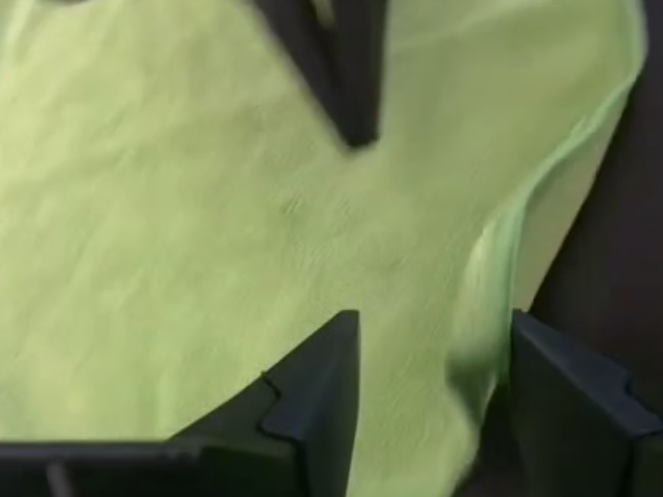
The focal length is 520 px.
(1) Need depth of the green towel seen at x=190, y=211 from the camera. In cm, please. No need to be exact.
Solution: about 21 centimetres
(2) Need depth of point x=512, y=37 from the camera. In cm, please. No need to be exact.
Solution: about 18 centimetres
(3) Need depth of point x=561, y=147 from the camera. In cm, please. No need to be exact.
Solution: about 16 centimetres
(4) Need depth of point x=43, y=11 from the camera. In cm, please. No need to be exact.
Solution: about 29 centimetres
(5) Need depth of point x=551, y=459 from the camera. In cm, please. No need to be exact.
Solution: about 8 centimetres
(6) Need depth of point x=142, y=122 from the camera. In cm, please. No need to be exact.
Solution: about 24 centimetres
